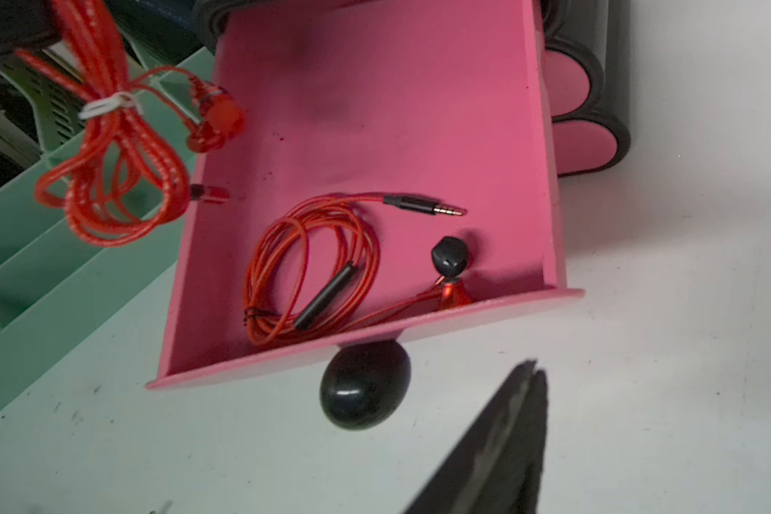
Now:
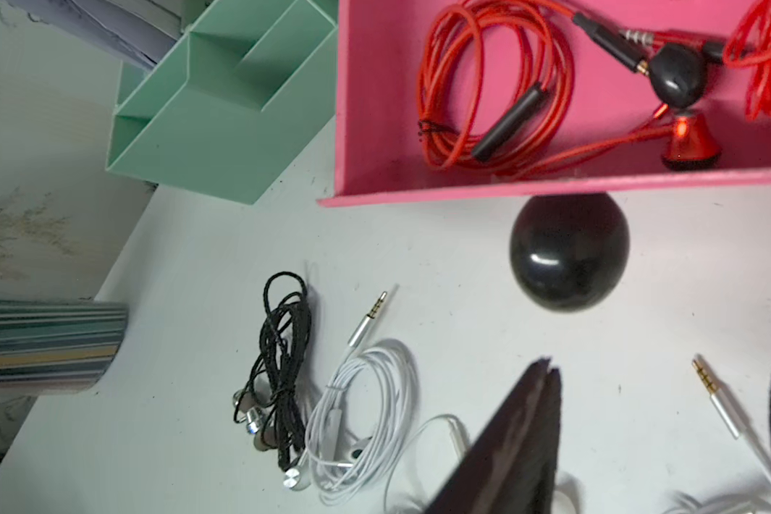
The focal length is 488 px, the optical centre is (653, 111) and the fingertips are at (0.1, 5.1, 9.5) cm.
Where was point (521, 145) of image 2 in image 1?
[334, 313]
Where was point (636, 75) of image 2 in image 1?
[425, 257]
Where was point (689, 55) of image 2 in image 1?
[458, 243]
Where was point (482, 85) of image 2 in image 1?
[305, 271]
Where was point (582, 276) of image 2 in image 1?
[373, 399]
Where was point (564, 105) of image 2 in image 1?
[370, 278]
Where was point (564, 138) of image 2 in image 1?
[367, 306]
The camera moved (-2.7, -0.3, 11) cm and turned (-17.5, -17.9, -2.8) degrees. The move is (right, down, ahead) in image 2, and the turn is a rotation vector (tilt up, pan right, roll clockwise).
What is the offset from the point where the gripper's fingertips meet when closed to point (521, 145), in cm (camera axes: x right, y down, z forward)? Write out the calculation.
Match in image 1: (334, 313)
Lens distortion: small, but non-square pixels can throw off triangulation
Estimated depth ≈ 15.5 cm
Right of the camera = (x - centre x) * depth / focal length = (521 - 653) * 15.5 / 488 = -4.2 cm
Down from the camera = (y - centre y) * depth / focal length = (145 - 111) * 15.5 / 488 = 1.1 cm
Offset = (right, down, depth) - fingertips = (-4.2, 1.1, 15.5) - (0.1, 5.1, 9.5) = (-4.3, -4.0, 6.0) cm
Between the fingers? no
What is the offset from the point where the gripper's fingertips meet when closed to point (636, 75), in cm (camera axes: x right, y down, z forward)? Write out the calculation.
Match in image 1: (425, 257)
Lens distortion: small, but non-square pixels can throw off triangulation
Estimated depth ≈ 14.0 cm
Right of the camera = (x - centre x) * depth / focal length = (636 - 653) * 14.0 / 488 = -0.5 cm
Down from the camera = (y - centre y) * depth / focal length = (75 - 111) * 14.0 / 488 = -1.0 cm
Offset = (right, down, depth) - fingertips = (-0.5, -1.0, 14.0) - (0.1, 5.1, 9.5) = (-0.6, -6.1, 4.5) cm
Between the fingers? no
